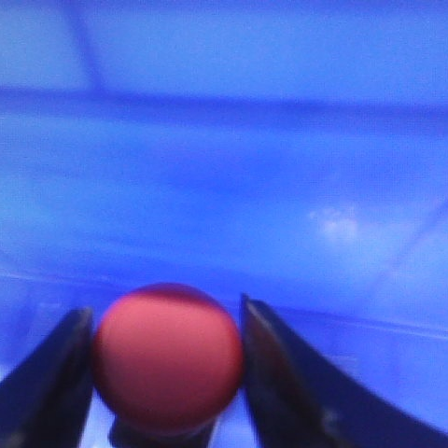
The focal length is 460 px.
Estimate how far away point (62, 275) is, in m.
0.177
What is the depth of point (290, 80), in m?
0.065
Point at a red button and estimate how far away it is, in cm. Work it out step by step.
Pixel: (167, 355)
Edge pixels: (92, 359), (242, 359)
Size in pixels = 242 − 92 = 150 px
True size ≈ 3.5 cm
Depth = focal length × true size / size in pixels = 460 × 3.5 / 150 = 10.7 cm
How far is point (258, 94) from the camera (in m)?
0.069
